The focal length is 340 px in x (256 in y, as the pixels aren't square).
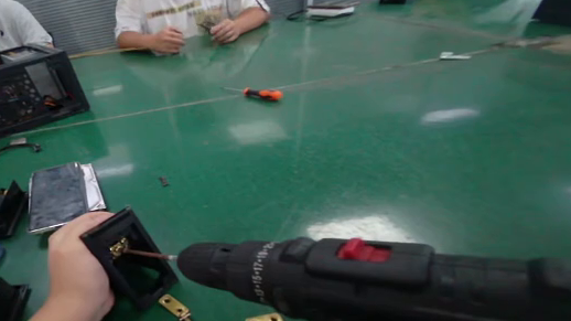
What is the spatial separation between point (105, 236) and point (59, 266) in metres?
0.048

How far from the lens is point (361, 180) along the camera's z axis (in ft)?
1.606

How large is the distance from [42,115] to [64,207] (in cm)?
45.0

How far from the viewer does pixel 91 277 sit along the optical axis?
225mm

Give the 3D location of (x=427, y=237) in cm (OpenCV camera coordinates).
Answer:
(12.6, 10.1, 40.7)

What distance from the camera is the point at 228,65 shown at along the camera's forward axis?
1.615 meters

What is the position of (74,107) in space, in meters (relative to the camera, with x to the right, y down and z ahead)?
(-0.467, -0.173, 0.700)

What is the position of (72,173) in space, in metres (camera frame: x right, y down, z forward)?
(-0.296, 0.021, 0.431)

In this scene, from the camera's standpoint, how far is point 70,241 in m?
0.226

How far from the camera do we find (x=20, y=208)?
0.374m

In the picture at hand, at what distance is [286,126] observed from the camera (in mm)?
3319

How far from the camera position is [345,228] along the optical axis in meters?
0.405

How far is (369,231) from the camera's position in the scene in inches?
15.89

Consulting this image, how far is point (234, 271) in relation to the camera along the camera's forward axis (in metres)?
0.186
